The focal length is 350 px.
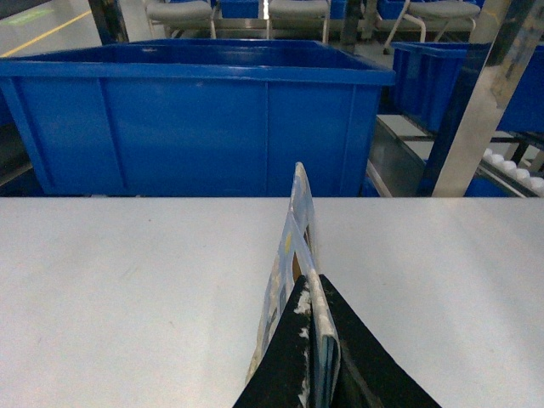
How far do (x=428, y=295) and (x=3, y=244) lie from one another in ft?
1.318

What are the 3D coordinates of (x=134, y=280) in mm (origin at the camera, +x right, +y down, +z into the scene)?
(-128, 61, 301)

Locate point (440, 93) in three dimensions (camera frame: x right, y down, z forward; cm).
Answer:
(35.4, -26.2, 74.8)

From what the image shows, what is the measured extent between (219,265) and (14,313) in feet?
0.548

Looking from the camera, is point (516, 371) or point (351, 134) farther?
point (351, 134)

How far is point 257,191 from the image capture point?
46.0 cm

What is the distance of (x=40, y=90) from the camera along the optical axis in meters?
0.397

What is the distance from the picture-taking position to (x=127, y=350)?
251mm

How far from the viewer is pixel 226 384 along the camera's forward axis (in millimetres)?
233

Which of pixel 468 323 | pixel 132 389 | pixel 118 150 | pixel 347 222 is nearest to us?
pixel 132 389

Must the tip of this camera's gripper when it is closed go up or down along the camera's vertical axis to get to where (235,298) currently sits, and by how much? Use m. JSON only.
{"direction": "down", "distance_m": 0.051}

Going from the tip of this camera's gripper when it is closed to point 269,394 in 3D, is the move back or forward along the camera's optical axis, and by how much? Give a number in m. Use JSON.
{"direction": "back", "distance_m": 0.040}

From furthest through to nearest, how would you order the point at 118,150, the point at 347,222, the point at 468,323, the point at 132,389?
1. the point at 118,150
2. the point at 347,222
3. the point at 468,323
4. the point at 132,389

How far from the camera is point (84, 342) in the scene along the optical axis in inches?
10.07

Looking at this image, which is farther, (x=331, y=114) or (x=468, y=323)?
(x=331, y=114)

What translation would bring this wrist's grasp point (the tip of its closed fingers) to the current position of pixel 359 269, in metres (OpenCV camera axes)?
(0.064, 0.031, 0.215)

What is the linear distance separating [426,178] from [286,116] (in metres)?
0.181

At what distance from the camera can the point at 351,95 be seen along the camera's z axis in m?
0.398

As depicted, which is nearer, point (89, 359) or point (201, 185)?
point (89, 359)

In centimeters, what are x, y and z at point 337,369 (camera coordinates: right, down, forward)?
(1.3, 3.5, 7.5)

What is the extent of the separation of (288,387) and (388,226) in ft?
1.040

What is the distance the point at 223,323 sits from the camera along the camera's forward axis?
26.9cm

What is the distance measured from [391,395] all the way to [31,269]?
1.147 feet

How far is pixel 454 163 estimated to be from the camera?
1.209ft

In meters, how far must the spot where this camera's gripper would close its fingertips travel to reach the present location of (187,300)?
0.211

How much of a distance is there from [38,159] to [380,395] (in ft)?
1.668

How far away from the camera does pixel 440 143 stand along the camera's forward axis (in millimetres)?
375
